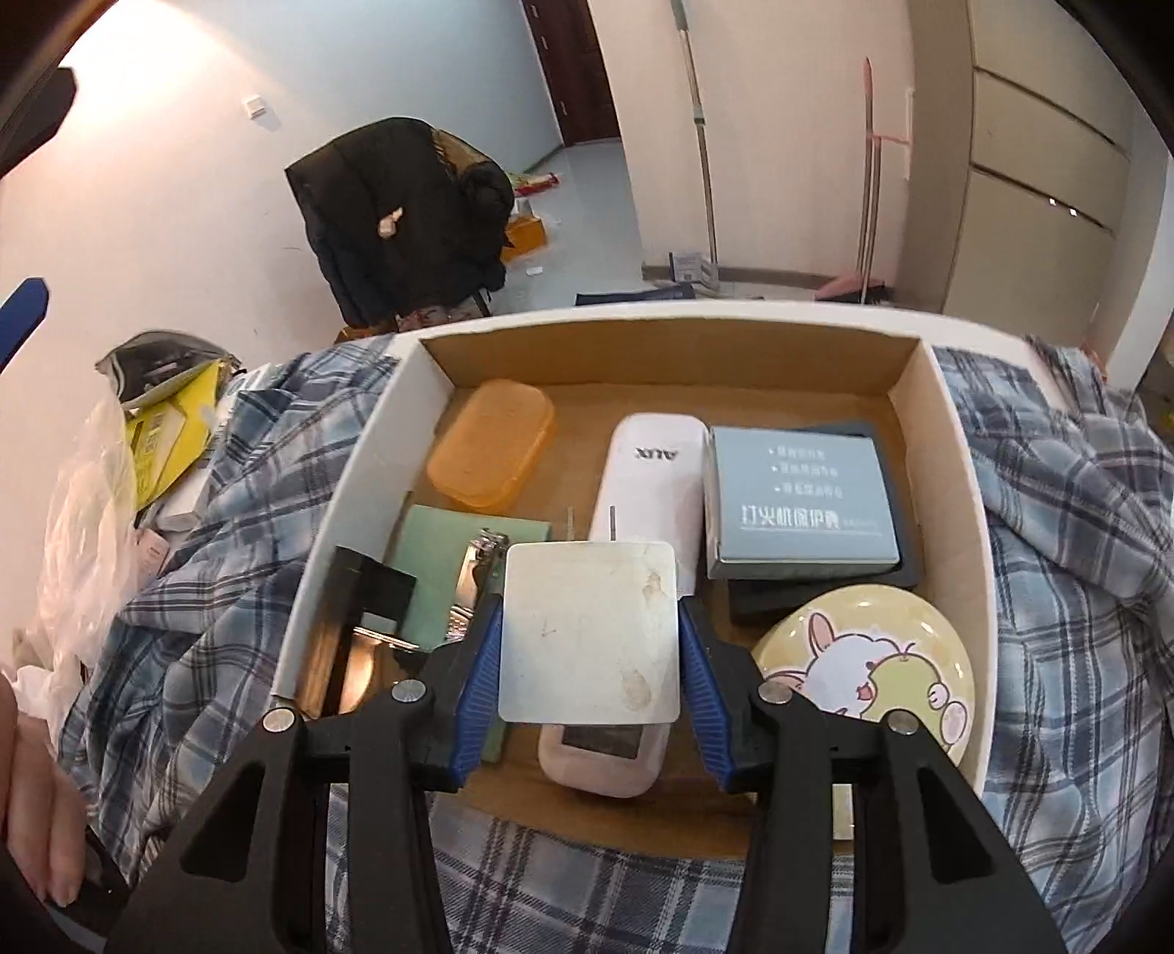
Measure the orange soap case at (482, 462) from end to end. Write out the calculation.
Real size ~ 6.3 cm
Edge pixels: (455, 506), (530, 385)
Size in the image = sqrt((530 - 455)**2 + (506 - 385)**2) = 142 px
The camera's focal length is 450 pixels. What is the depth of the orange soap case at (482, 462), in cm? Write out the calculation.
Depth = focal length * real size / size in the image = 450 * 6.3 / 142 = 20.0 cm
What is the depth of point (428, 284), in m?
1.202
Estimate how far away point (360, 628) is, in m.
0.141
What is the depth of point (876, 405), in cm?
17.0
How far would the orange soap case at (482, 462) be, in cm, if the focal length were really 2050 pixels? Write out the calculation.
Depth = focal length * real size / size in the image = 2050 * 6.3 / 142 = 91.0 cm
